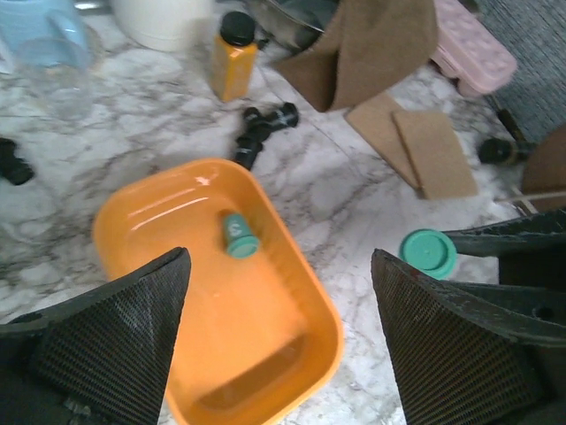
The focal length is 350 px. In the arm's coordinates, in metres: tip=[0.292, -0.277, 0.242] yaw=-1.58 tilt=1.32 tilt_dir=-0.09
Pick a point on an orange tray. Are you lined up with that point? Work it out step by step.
Orange tray: pixel (260, 344)
Going straight down, the gripper lands at: (215, 323)
Offset right in the picture ≈ 0.048 m
Offset up in the picture ≈ -0.021 m
Picture right, in the arm's axes = (cos(yaw), sin(yaw)) = (cos(-1.58), sin(-1.58)) = (-0.009, -1.000)
Picture up, in the arm's axes = (-sin(yaw), cos(yaw)) = (1.000, -0.009)
Move = offset right × picture right + offset up × picture up = 0.048 × (-0.009, -1.000) + (-0.021) × (1.000, -0.009) = (-0.021, -0.048) m
Target = tip + move = (0.292, -0.277) + (-0.021, -0.048) = (0.271, -0.325) m
Distance to move = √((-0.021)² + (-0.048)²) = 0.052 m
Lined up (within 0.02 m)? 0.052 ≥ 0.02, so no
